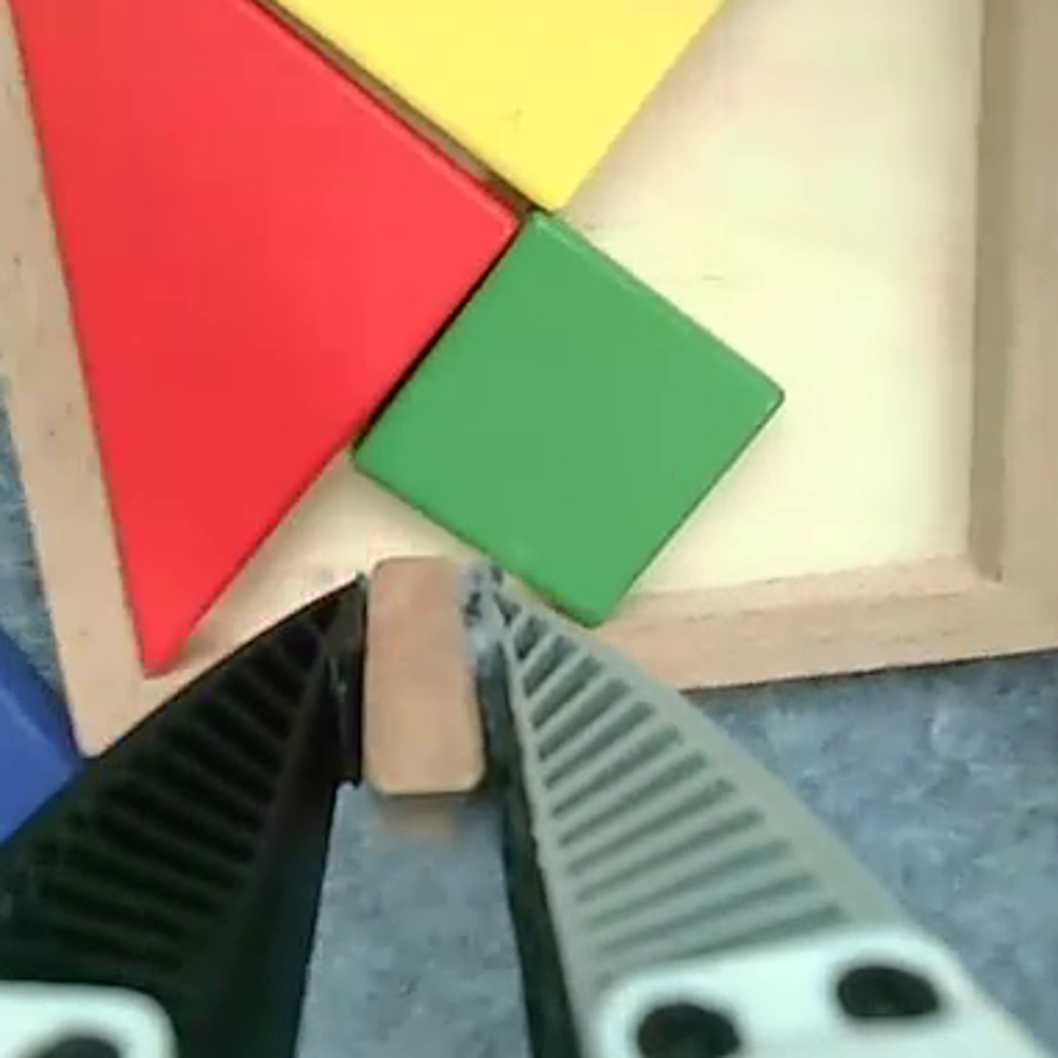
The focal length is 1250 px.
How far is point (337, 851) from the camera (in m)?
0.168
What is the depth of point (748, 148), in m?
0.140
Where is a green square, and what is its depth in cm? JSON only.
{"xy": [570, 412], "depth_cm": 14.1}
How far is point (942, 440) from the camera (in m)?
0.151
